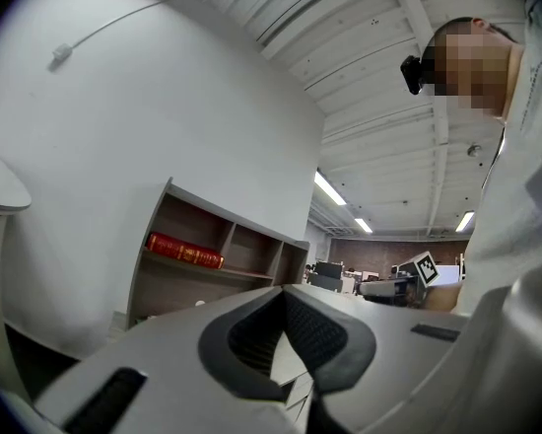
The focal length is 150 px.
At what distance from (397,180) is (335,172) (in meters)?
1.13

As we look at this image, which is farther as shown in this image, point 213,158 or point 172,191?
point 213,158

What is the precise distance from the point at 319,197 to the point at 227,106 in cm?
302.6

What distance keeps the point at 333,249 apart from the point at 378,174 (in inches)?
145.27

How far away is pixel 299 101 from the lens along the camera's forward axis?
119.4cm

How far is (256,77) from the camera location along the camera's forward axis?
870mm

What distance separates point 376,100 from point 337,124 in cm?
56.1

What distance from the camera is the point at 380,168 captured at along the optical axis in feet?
6.50

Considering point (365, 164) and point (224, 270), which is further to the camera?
point (365, 164)

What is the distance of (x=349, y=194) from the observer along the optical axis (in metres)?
3.04

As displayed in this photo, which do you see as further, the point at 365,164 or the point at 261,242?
the point at 365,164

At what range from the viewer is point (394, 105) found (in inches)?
40.53

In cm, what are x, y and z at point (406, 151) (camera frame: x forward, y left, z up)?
(148.1, -183.8, 88.8)

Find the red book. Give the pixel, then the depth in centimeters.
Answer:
[184, 252], 45.7 centimeters

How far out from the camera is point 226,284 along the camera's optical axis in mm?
721

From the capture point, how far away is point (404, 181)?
2.02 m

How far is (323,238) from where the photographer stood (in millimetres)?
5006

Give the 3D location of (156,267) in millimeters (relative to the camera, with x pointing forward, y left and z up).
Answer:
(510, 473, -211)
